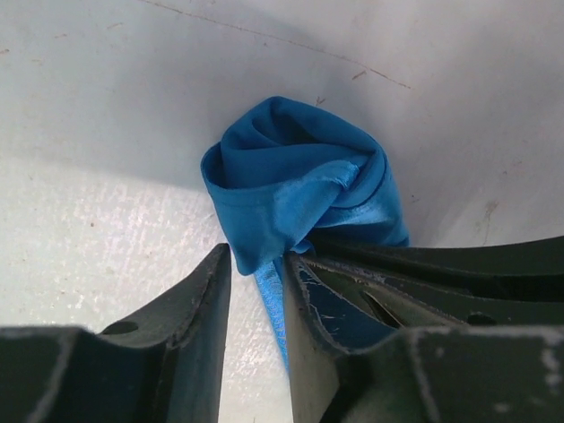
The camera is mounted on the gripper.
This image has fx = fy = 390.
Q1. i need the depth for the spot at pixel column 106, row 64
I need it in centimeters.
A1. Around 12 cm

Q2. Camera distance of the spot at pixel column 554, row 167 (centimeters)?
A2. Around 25 cm

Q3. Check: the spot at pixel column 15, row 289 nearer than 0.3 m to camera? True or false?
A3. True

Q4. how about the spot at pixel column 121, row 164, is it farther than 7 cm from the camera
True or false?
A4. True

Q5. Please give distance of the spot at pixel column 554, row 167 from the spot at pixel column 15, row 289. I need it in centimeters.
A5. Around 30 cm

